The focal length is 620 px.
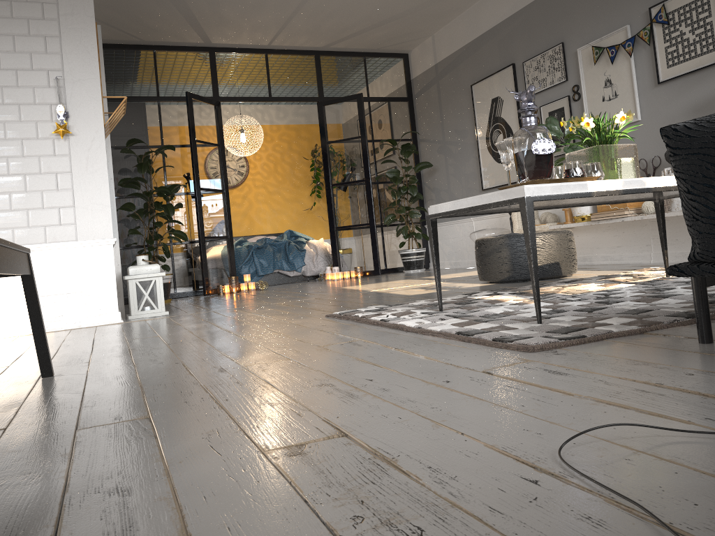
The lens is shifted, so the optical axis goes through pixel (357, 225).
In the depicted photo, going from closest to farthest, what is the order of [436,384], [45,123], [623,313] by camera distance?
[436,384] → [623,313] → [45,123]

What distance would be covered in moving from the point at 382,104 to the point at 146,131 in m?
3.09

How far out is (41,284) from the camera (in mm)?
4183

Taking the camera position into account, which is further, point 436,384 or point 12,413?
point 12,413

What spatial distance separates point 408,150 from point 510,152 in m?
5.39

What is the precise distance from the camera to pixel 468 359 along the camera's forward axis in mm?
1734

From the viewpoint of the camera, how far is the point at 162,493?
0.93 m

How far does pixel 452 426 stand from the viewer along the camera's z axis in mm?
1114

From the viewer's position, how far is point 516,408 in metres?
1.20

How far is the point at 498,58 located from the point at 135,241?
4541mm

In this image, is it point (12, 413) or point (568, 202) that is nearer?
point (12, 413)

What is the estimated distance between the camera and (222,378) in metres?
1.83

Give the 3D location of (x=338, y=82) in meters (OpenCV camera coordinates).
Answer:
(-0.24, -1.89, 8.16)

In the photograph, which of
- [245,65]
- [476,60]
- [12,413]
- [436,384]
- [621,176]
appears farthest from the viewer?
[245,65]

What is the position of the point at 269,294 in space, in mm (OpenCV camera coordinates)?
(-857, 670, 5992)

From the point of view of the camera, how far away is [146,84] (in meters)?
7.24

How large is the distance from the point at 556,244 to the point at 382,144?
3.88m

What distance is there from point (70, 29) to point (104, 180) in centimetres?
109

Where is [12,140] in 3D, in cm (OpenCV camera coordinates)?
(-232, -57, 417)

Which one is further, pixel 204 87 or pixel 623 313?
pixel 204 87

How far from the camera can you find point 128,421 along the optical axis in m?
1.41

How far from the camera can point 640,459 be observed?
872mm

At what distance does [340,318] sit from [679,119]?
10.6 ft
